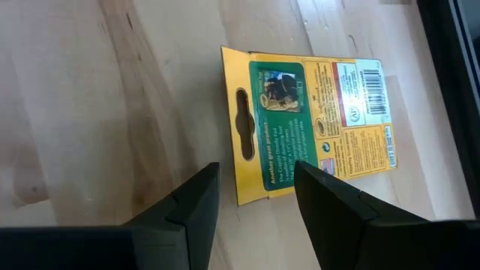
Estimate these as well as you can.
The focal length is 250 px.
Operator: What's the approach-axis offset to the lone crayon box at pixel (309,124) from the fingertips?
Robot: Roughly 2.4 centimeters.
